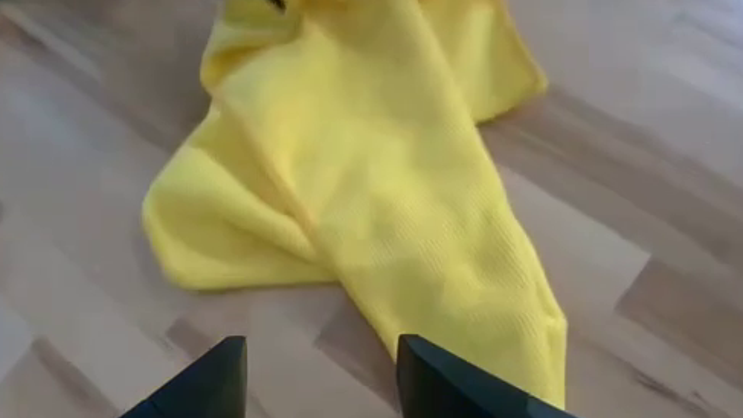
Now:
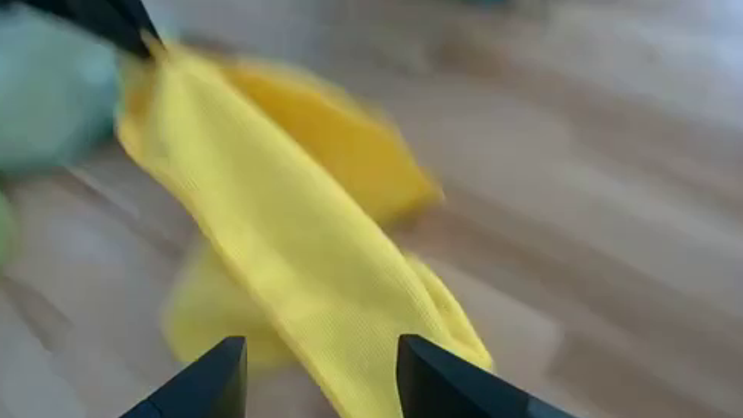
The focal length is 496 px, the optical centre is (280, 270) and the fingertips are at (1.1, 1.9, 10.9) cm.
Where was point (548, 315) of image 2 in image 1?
[638, 243]
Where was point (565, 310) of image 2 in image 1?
[654, 235]
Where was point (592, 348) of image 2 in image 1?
[679, 277]
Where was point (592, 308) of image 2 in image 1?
[688, 234]
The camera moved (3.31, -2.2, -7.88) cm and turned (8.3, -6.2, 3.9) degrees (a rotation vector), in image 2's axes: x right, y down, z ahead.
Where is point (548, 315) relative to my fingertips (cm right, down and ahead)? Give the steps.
In image 1: (638, 243)
Lens distortion: small
Corrected for the turn = (638, 243) rotated by (-8.3, 6.2, -3.9) degrees = (726, 287)
Shift in x = 726 - 548 = 178 px
Pixels from centre = 726 - 280 = 446 px
Depth = (focal length · move right - pixels from centre · move ahead) / shift = (496 · 3.31 - 446 · (-7.88)) / 178 = (1641.76 - (-3514.48)) / 178 = 5156.24 / 178 = 29.0 cm
Right of the camera = (x - centre x) · depth / focal length = (548 - 280) · 29.0 / 496 = 15.7 cm
Down from the camera = (y - centre y) · depth / focal length = (315 - 270) · 29.0 / 496 = 2.6 cm
From the fingertips = (right, down, depth) - fingertips = (15.7, 2.6, 29.0) - (1.1, 1.9, 10.9) = (14.6, 0.7, 18.1) cm
If I closed now, would that point be between the fingertips? no
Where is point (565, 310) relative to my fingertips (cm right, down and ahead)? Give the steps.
In image 1: (654, 235)
Lens distortion: small
Corrected for the turn = (654, 235) rotated by (-8.3, 6.2, -3.9) degrees = (743, 277)
Shift in x = 743 - 565 = 178 px
Pixels from centre = 743 - 280 = 463 px
Depth = (focal length · move right - pixels from centre · move ahead) / shift = (496 · 3.31 - 463 · (-7.88)) / 178 = (1641.76 - (-3648.44)) / 178 = 5290.2 / 178 = 29.7 cm
Right of the camera = (x - centre x) · depth / focal length = (565 - 280) · 29.7 / 496 = 17.1 cm
Down from the camera = (y - centre y) · depth / focal length = (310 - 270) · 29.7 / 496 = 2.4 cm
From the fingertips = (right, down, depth) - fingertips = (17.1, 2.4, 29.7) - (1.1, 1.9, 10.9) = (16.0, 0.5, 18.8) cm
If I closed now, would that point be between the fingertips? no
